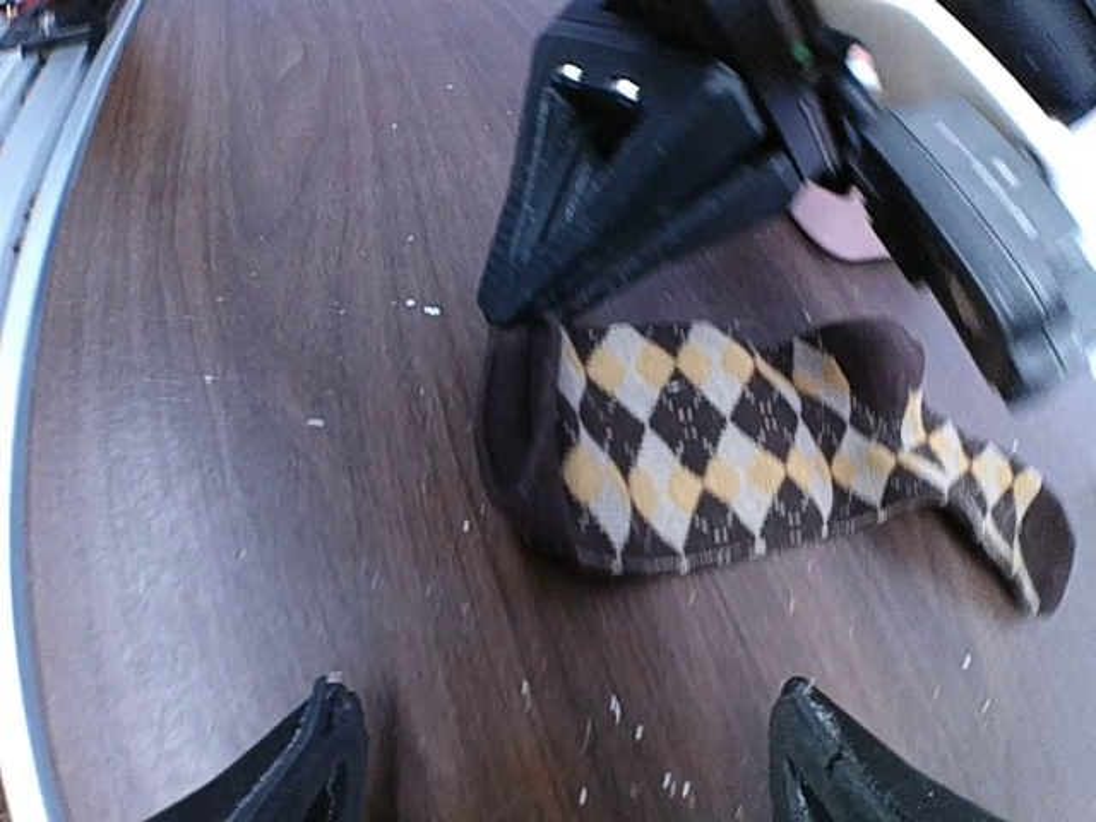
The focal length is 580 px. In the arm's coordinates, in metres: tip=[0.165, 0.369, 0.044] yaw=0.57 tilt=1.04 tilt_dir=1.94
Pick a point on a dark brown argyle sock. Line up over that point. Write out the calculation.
Dark brown argyle sock: pixel (648, 449)
Going straight down, the gripper lands at: (515, 726)
Gap right in the picture ≈ 0.036 m
Gap up in the picture ≈ 0.076 m
Picture right, in the arm's axes = (cos(yaw), sin(yaw)) = (cos(0.57), sin(0.57)) = (0.842, 0.540)
Picture up, in the arm's axes = (-sin(yaw), cos(yaw)) = (-0.540, 0.842)
Move = gap right * picture right + gap up * picture up = 0.036 * (0.842, 0.540) + 0.076 * (-0.540, 0.842) = (-0.011, 0.083) m
New position = tip + move = (0.165, 0.369) + (-0.011, 0.083) = (0.154, 0.452) m
Distance to move = sqrt((-0.011)^2 + 0.083^2) = 0.084 m
Already lined up (within 0.02 m)? 0.084 >= 0.02, so no
